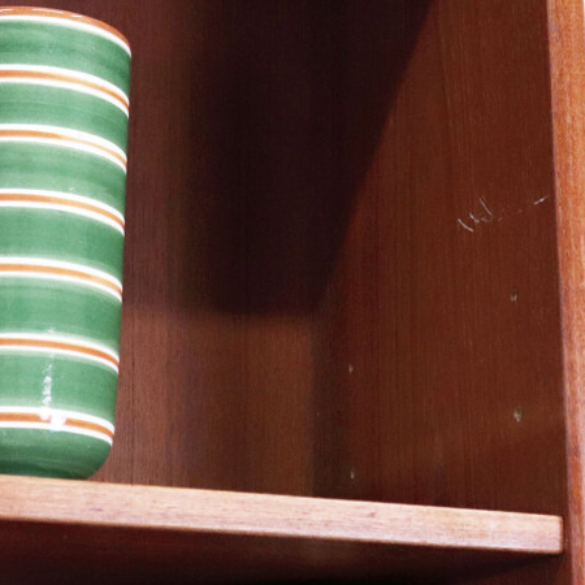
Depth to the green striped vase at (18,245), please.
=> Somewhere near 42.1 inches.
